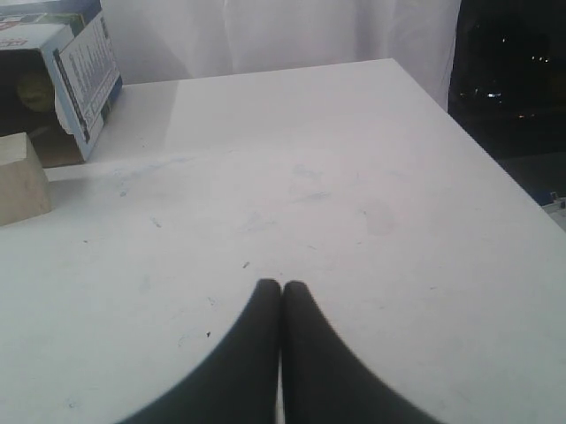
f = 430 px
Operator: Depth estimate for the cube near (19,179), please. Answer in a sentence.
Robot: From the lens, the cube near (19,179) is about 0.421 meters away.
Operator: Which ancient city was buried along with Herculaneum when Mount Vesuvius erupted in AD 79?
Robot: Pompeii
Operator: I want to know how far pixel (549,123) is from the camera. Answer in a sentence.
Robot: From where the picture was taken, pixel (549,123) is about 1.458 meters away.
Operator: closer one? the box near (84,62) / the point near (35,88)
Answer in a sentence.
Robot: Out of the box near (84,62) and the point near (35,88), closest to the camera is the point near (35,88).
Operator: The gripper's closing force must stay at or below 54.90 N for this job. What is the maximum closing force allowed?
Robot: 54.90 N
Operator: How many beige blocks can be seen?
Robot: There is one beige block.
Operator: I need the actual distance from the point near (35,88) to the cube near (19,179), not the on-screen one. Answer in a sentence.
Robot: A straight line from the point near (35,88) to the cube near (19,179) would be 0.101 meters long.
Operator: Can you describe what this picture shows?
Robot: A mostly bare, scuffed white tabletop with a printed box and a beige block at the left, seen past a dark gripper at the bottom.
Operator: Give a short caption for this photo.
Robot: Gripper over a nearly empty white table
